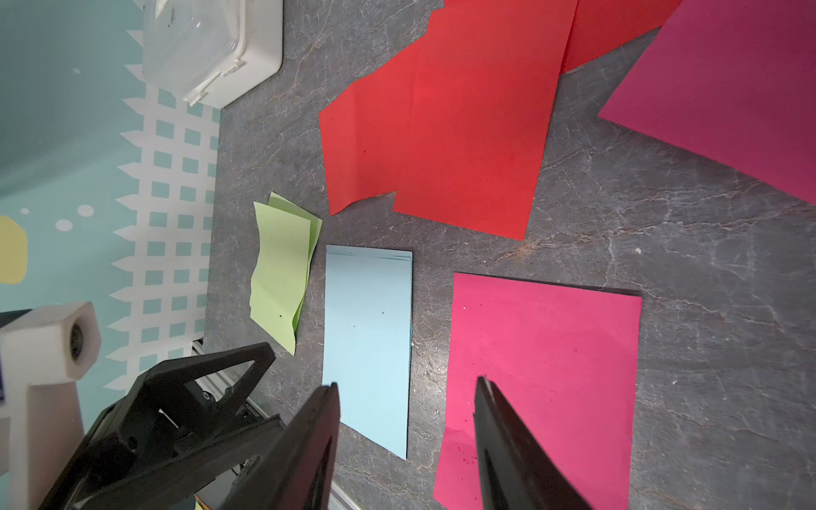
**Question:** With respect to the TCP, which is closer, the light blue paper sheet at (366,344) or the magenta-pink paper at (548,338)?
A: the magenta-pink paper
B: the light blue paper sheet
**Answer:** A: the magenta-pink paper

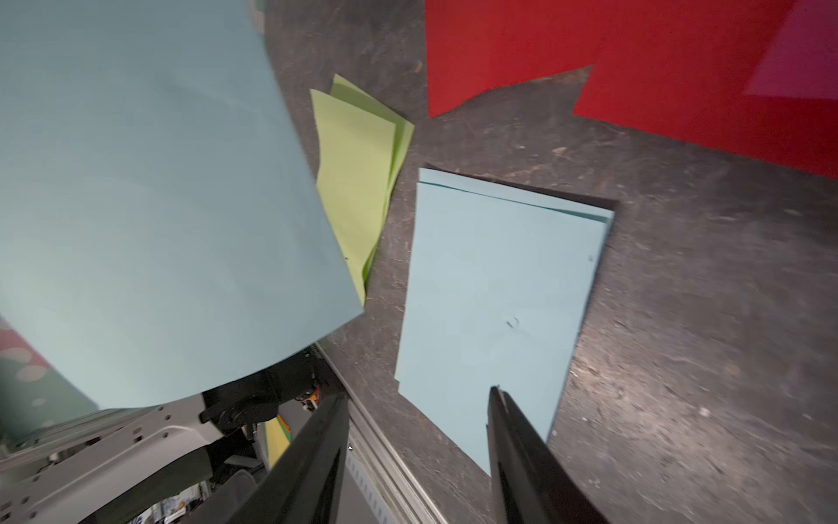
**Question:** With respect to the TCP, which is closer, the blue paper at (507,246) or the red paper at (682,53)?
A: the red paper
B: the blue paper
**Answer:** B: the blue paper

